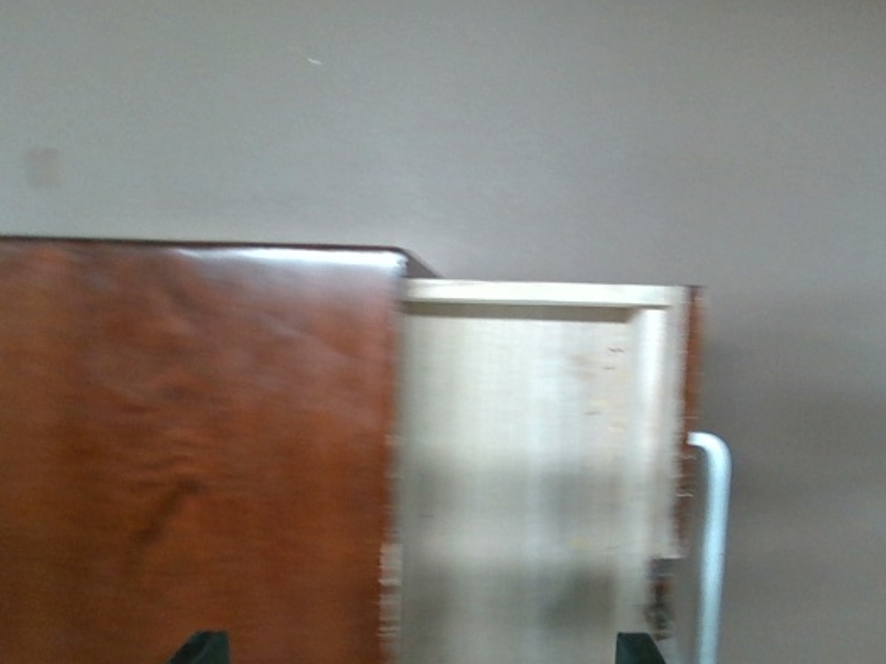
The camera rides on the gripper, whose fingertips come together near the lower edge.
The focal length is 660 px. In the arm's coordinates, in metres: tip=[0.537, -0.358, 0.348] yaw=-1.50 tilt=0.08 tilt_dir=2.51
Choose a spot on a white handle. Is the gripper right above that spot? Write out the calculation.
White handle: pixel (710, 446)
Spot straight below the gripper: (469, 452)
Error right in the image ~ 0.145 m
Error up in the image ~ 0.002 m
Image right, in the arm's axes = (cos(yaw), sin(yaw)) = (cos(-1.50), sin(-1.50)) = (0.071, -0.997)
Image up, in the arm's axes = (-sin(yaw), cos(yaw)) = (0.997, 0.071)
Move = error right * image right + error up * image up = 0.145 * (0.071, -0.997) + 0.002 * (0.997, 0.071) = (0.012, -0.144) m
Target = tip + move = (0.537, -0.358) + (0.012, -0.144) = (0.549, -0.502) m
Distance to move = sqrt(0.012**2 + (-0.144)**2) = 0.144 m
Lined up (within 0.02 m)? 0.144 >= 0.02, so no
